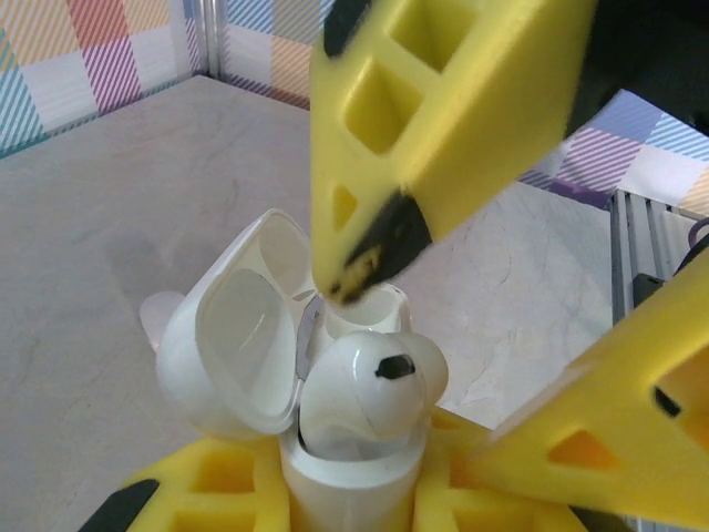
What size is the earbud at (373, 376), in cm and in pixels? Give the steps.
True span: about 1.7 cm
Edge pixels: (373, 331), (373, 458)
Apparent span = 458 - 331 = 127 px
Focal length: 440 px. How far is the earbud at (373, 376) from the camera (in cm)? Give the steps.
Distance from the camera = focal length * true span / apparent span = 440 * 1.7 / 127 = 5.9 cm
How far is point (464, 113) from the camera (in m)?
0.054
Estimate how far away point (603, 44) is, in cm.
7.0
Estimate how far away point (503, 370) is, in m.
0.385
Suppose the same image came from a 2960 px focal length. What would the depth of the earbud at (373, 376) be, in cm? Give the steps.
Distance from the camera = focal length * true span / apparent span = 2960 * 1.7 / 127 = 39.6 cm
